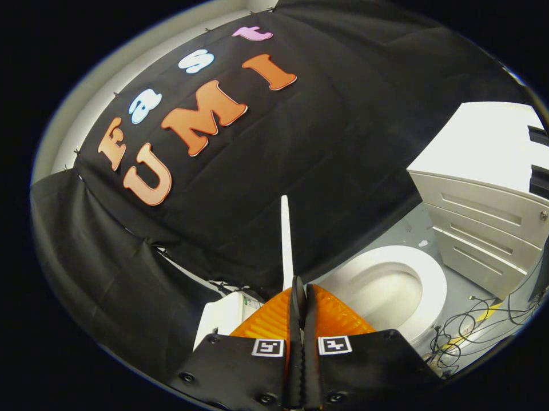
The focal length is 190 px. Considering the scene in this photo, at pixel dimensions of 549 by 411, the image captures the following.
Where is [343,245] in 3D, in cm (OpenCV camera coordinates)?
(45.8, 30.4, 116.0)

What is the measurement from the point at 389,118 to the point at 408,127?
0.156m

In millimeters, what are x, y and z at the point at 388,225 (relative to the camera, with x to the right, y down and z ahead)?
(782, 153, 1123)

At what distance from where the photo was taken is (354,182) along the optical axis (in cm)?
97.6

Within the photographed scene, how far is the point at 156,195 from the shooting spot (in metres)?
0.924

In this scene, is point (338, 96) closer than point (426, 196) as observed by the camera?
No

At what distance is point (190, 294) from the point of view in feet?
3.163

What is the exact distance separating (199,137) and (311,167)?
1.964 feet

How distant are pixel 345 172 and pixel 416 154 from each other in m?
0.548

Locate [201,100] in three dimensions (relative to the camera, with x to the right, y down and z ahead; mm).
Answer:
(-399, -615, 768)

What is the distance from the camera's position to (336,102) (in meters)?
0.810

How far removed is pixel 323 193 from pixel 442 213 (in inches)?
26.26

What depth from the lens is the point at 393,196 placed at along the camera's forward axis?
1032 mm

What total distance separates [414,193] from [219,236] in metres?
1.317

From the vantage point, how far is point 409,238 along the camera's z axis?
38.73 inches

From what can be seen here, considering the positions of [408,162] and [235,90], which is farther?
[408,162]

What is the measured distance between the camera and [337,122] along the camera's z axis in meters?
0.849

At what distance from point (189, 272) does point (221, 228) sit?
46.6cm

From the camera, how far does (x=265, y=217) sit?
1021mm

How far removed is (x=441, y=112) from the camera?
23.82 inches

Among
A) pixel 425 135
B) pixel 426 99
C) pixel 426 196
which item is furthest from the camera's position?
pixel 425 135

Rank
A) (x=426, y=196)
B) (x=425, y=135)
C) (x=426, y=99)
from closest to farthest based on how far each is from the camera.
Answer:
(x=426, y=196) < (x=426, y=99) < (x=425, y=135)

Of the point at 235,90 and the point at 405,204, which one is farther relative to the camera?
the point at 405,204
